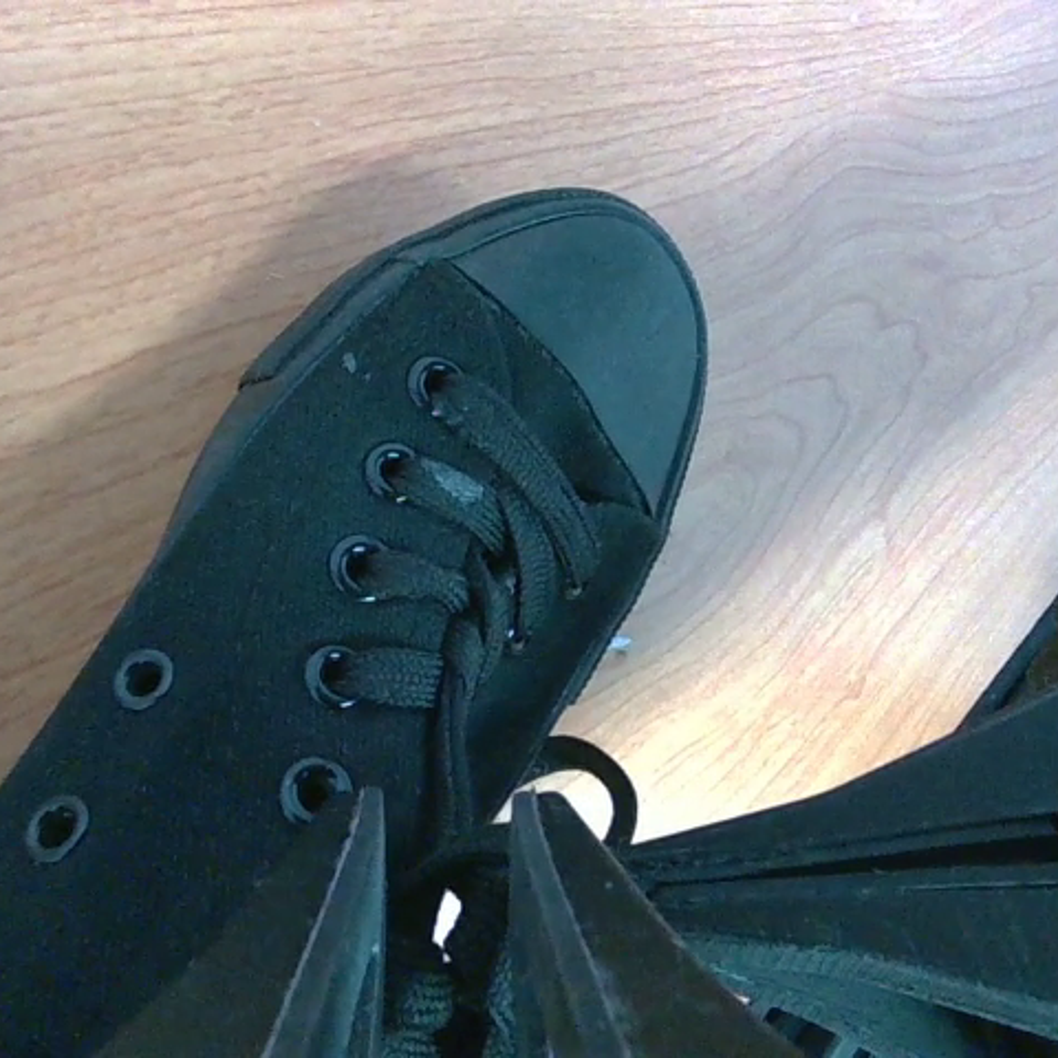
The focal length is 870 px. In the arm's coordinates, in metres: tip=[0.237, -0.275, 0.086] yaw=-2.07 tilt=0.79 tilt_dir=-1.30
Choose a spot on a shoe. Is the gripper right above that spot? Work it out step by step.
Shoe: pixel (411, 545)
Where the gripper would land: (362, 810)
Error right in the image ≈ 0.015 m
Error up in the image ≈ 0.035 m
Image right, in the arm's axes = (cos(yaw), sin(yaw)) = (cos(-2.07), sin(-2.07)) = (-0.479, -0.878)
Image up, in the arm's axes = (-sin(yaw), cos(yaw)) = (0.878, -0.479)
Move = error right × image right + error up × image up = 0.015 × (-0.479, -0.878) + 0.035 × (0.878, -0.479) = (0.024, -0.030) m
New position = tip + move = (0.237, -0.275) + (0.024, -0.030) = (0.261, -0.305) m
Distance to move = √(0.024² + (-0.030)²) = 0.038 m
Lined up (within 0.02 m)? 0.038 ≥ 0.02, so no
